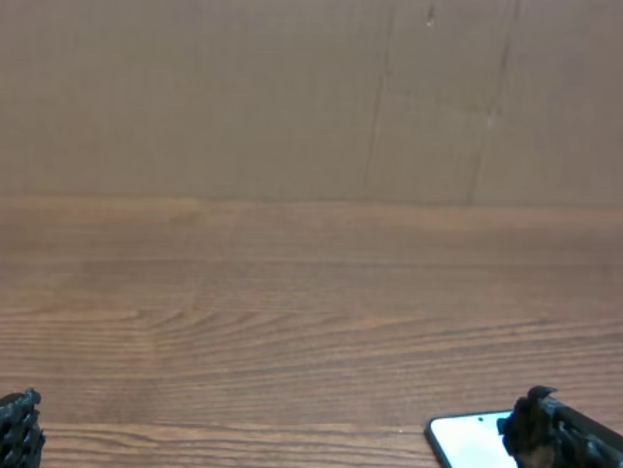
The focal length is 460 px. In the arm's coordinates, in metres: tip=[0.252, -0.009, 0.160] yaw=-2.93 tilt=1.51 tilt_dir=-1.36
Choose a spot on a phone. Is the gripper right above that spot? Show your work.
Phone: pixel (464, 438)
Going straight down, the gripper lands: below the image
Gap right in the image ≈ 0.138 m
Gap up in the image ≈ 0.132 m
Image right, in the arm's axes = (cos(yaw), sin(yaw)) = (cos(-2.93), sin(-2.93)) = (-0.978, -0.210)
Image up, in the arm's axes = (-sin(yaw), cos(yaw)) = (0.210, -0.978)
Move = gap right × image right + gap up × image up = 0.138 × (-0.978, -0.210) + 0.132 × (0.210, -0.978) = (-0.107, -0.158) m
Target = tip + move = (0.252, -0.009) + (-0.107, -0.158) = (0.145, -0.167) m
Length of the move = √((-0.107)² + (-0.158)²) = 0.191 m
Lined up (within 0.02 m)? 0.191 ≥ 0.02, so no
